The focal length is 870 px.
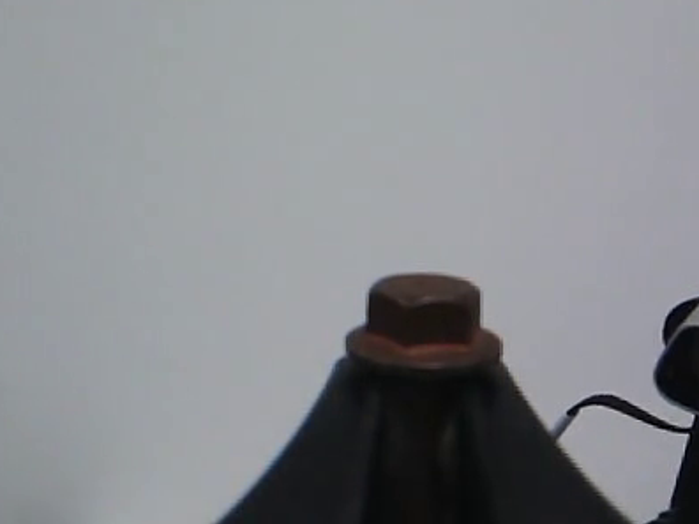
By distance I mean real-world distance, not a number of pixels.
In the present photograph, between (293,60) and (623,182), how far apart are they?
0.228 metres

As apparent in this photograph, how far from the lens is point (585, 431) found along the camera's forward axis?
581 mm

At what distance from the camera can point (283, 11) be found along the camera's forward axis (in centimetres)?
56.4

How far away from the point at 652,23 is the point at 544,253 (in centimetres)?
15.7

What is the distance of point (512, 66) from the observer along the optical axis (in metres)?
0.530

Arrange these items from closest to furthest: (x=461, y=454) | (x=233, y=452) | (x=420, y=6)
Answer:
1. (x=461, y=454)
2. (x=420, y=6)
3. (x=233, y=452)

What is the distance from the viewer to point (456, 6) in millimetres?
530

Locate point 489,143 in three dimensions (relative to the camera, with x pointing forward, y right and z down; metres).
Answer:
(0.549, 0.090, -0.075)

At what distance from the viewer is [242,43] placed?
57.8 centimetres

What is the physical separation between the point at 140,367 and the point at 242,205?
0.533 ft

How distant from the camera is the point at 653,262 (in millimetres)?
538

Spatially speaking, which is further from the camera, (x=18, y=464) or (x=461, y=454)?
(x=18, y=464)

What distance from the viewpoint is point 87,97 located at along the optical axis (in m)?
0.627

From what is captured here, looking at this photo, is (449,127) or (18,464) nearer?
(449,127)

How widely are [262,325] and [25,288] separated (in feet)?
0.642

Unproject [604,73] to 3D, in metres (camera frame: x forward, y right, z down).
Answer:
(0.515, 0.155, -0.115)

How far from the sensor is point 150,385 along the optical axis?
689 millimetres

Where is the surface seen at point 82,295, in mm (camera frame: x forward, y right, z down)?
(682, -202, 24)

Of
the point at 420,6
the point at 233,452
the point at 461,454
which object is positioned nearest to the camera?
the point at 461,454

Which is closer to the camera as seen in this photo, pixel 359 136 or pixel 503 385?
pixel 503 385

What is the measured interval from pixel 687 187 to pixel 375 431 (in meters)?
0.472

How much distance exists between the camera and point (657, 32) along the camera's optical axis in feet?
1.638

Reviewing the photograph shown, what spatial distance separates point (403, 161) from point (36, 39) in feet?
0.916
